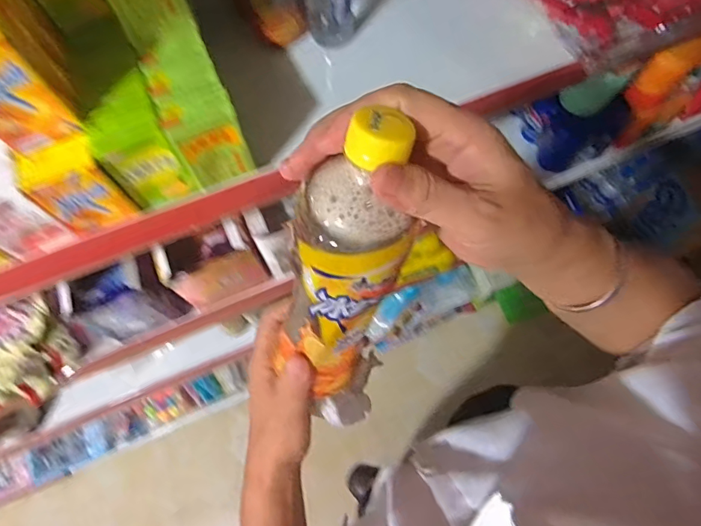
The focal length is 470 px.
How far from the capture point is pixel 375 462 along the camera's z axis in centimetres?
132.4

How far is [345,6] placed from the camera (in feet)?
1.767

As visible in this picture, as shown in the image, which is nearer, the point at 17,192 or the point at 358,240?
the point at 358,240

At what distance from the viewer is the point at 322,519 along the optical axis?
1.224m

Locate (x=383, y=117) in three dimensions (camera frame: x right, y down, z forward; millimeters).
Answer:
(15, -65, 210)

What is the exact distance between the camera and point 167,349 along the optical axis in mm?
1030

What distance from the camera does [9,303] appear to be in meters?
0.670

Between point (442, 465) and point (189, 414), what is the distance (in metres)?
0.987

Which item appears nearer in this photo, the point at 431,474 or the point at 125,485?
the point at 431,474

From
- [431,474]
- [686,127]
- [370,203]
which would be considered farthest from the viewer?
[686,127]

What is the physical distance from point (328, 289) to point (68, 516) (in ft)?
4.543

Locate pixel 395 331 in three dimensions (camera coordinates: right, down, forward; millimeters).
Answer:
(123, 188, 1300)

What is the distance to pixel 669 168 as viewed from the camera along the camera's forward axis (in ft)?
3.892

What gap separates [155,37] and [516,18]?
15.93 inches

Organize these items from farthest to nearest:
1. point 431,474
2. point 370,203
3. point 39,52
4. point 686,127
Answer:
1. point 686,127
2. point 39,52
3. point 431,474
4. point 370,203

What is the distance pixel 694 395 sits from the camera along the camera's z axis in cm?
24.4

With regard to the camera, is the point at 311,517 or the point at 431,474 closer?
the point at 431,474

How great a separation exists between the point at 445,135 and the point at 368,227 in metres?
0.056

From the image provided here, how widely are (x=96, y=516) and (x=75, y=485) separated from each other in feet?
0.324

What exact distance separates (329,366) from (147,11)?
37.3 cm

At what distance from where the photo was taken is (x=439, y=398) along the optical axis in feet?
4.468

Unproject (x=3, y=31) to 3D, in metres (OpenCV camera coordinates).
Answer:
(-0.258, -0.172, 0.352)

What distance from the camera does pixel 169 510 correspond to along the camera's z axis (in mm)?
1273
